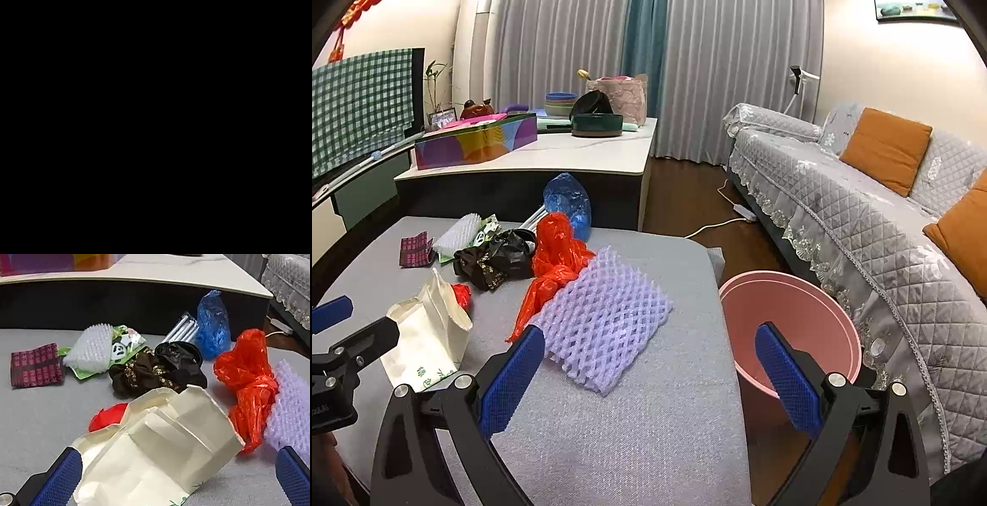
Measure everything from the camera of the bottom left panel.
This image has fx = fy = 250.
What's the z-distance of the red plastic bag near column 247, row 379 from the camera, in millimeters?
263 millimeters from the camera.
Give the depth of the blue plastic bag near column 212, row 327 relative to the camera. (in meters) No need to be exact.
Looks like 0.36 meters.
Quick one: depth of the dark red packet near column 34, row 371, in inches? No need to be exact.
Estimated at 12 inches.
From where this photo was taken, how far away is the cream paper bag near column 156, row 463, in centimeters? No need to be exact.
It's about 20 centimeters away.
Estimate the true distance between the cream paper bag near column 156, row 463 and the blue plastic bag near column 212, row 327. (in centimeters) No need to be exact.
Close to 24 centimeters.
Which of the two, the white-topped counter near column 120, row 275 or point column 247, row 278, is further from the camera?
Point column 247, row 278 is the farther one.
